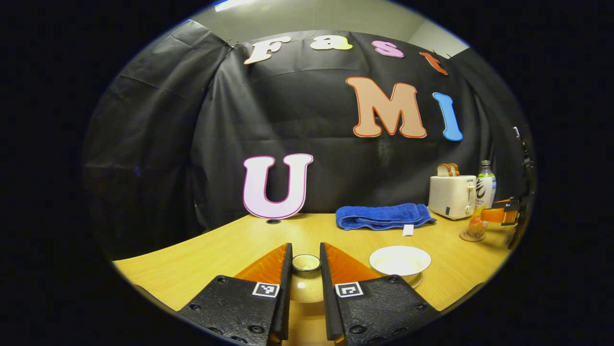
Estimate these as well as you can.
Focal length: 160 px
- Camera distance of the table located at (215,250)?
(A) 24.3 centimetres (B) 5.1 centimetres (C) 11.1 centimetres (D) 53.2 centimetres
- A
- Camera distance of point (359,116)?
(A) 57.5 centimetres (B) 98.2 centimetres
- A
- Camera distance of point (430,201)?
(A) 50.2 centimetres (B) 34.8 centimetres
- A
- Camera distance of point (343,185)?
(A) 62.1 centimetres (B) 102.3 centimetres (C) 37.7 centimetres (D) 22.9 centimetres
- A
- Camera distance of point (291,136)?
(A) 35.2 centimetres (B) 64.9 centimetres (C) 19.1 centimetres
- B
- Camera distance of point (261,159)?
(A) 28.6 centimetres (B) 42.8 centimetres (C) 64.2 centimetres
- C
